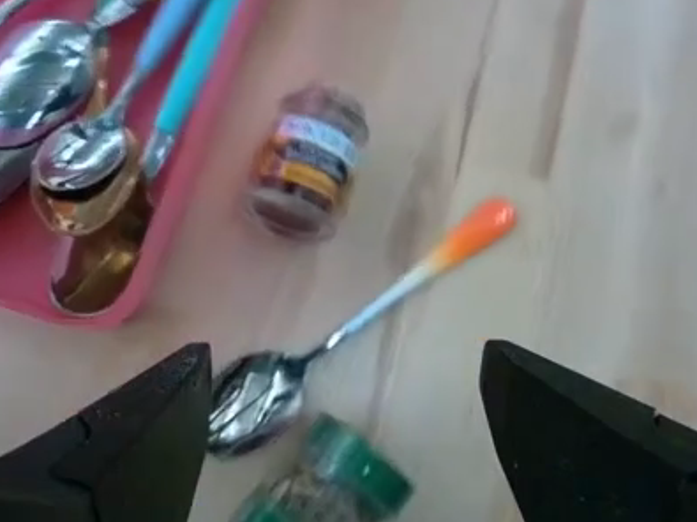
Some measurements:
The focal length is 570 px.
Is the green-lidded jar at pixel (300, 505) set back farther from the camera than the spot at pixel (117, 64)? Answer yes or no.

no

Report the depth value at the small spice jar at pixel (307, 159). Measure in inches. Roughly is fine. Number only.

8

distance camera the spot at pixel (311, 399)
Measure in inches. Roughly is fine. Number only.

9

Can you tell how far the spot at pixel (369, 46) is from the camera, in inches? Roughly is fine. Number only.

11

What's nearer the camera in this picture, the spot at pixel (322, 327) or the spot at pixel (634, 50)?

spot at pixel (322, 327)

Determine whether the spot at pixel (586, 298) is positioned farther from the camera than the spot at pixel (320, 138). Answer yes or no.

yes

